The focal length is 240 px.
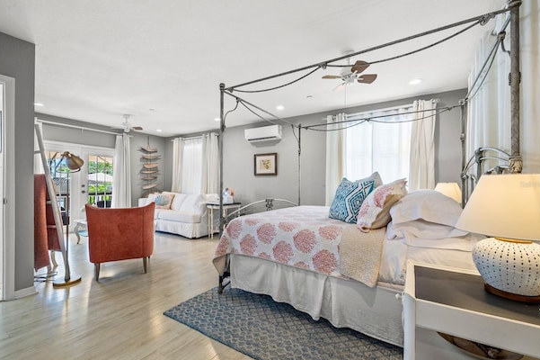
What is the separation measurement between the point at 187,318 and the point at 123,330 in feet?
1.52

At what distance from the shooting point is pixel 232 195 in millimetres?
5485

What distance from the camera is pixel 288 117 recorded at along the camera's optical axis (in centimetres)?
525

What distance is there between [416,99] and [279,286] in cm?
370

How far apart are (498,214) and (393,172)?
11.1 feet

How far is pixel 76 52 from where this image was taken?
257cm

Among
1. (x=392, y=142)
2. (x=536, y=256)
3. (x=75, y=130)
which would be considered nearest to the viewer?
(x=536, y=256)

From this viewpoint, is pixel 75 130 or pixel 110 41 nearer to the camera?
pixel 110 41

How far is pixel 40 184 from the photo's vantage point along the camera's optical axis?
102 inches

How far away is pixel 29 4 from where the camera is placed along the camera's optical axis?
1.89 meters

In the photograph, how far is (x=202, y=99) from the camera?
13.3 ft

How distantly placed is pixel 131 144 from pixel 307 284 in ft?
20.2

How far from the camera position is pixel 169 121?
5407 millimetres

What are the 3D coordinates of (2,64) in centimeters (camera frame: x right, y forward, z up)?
(-250, 221, 108)

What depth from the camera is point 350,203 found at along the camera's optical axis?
2294 millimetres

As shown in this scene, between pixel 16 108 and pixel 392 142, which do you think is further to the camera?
pixel 392 142

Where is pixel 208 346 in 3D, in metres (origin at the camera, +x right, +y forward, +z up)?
(-0.43, 1.64, -1.16)

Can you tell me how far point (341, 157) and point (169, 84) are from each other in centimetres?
312

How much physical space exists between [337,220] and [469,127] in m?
1.77

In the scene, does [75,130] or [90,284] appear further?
[75,130]

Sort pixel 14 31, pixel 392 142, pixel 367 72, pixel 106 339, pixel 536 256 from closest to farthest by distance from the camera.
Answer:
pixel 536 256
pixel 106 339
pixel 14 31
pixel 367 72
pixel 392 142

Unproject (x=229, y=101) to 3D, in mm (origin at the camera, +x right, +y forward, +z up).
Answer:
(-704, 4163, 1351)

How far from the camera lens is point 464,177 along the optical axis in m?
2.52
